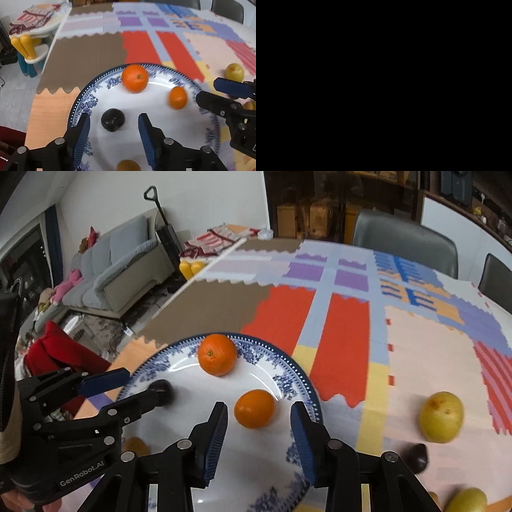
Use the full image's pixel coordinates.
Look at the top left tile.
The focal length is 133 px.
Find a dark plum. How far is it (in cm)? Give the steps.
Position in the image: (112, 119)
Edges: (104, 128), (121, 111)
Span in pixels = √((121 − 104)² + (128 − 111)²) = 24 px
Physical span ≈ 2.9 cm
Distance = focal length × physical span / span in pixels = 133 × 2.9 / 24 = 16.1 cm
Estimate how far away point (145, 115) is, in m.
0.112
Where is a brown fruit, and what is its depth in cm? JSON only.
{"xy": [128, 170], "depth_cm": 11.5}
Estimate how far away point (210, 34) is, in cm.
34.4
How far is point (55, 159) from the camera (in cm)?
6.1
